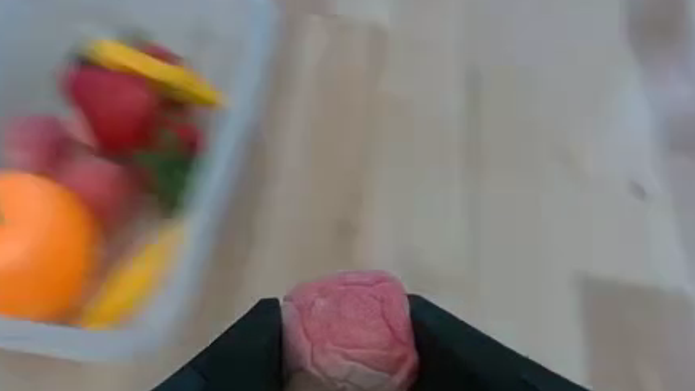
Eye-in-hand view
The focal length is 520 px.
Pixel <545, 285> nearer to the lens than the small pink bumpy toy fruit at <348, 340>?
nope
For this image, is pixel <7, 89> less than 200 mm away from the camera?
nope
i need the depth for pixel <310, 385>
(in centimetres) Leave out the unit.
8.8
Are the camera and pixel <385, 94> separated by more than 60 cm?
nope
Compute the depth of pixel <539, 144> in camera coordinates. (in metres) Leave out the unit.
0.263
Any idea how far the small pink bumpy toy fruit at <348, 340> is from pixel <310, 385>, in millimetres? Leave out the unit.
11
